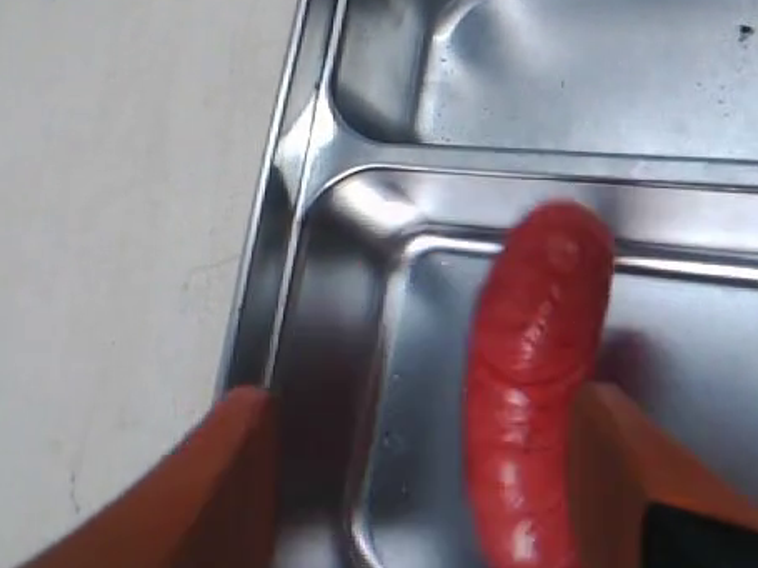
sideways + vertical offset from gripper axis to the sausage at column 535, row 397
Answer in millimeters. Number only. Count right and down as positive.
(+24, +22)
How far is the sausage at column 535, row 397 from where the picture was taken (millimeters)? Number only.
174
